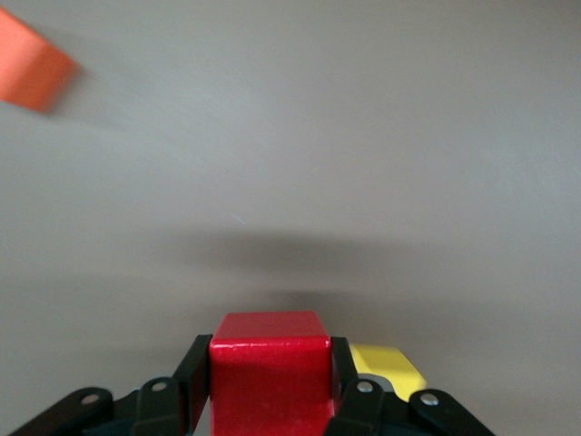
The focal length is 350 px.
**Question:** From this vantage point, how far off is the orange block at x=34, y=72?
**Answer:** The orange block at x=34, y=72 has a depth from the camera of 24.0 cm.

